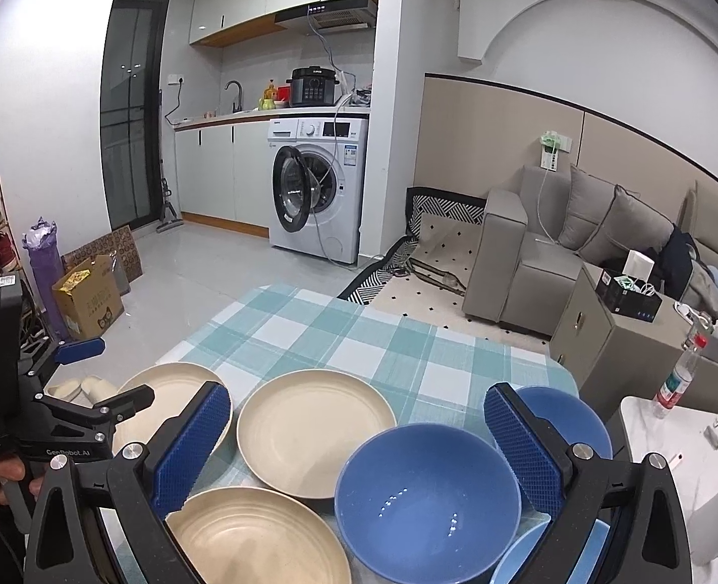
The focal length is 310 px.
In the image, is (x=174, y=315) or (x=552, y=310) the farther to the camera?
(x=174, y=315)

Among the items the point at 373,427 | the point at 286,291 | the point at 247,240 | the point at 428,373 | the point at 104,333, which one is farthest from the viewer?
the point at 247,240

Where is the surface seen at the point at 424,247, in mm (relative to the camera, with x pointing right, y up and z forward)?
(454, 309, 2096)

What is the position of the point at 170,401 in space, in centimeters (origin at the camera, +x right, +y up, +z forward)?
(-27.2, -15.7, 36.6)

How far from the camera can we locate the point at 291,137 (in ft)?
5.157

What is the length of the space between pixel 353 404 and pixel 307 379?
0.250ft

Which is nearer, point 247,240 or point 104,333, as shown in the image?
point 104,333

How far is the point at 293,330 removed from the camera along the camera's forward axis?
547 millimetres

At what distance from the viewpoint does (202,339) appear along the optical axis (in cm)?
50.1

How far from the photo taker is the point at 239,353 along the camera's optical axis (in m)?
0.482

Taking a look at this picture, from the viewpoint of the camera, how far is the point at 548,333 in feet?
4.039

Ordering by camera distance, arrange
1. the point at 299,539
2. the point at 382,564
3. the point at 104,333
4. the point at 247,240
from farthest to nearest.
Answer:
the point at 247,240
the point at 104,333
the point at 299,539
the point at 382,564

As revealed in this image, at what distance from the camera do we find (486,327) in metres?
1.374

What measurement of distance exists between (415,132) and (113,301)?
6.419ft

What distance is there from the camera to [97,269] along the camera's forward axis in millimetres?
1019

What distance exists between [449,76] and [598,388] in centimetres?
188.5

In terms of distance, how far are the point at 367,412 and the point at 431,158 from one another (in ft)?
6.118

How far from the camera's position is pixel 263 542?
0.224 meters

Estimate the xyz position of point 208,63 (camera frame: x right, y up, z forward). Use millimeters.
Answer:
(-1386, 2131, 2031)

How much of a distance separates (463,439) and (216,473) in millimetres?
283

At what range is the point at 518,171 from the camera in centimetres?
164.2

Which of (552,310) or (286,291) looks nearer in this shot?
(286,291)

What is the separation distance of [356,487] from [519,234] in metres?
1.157
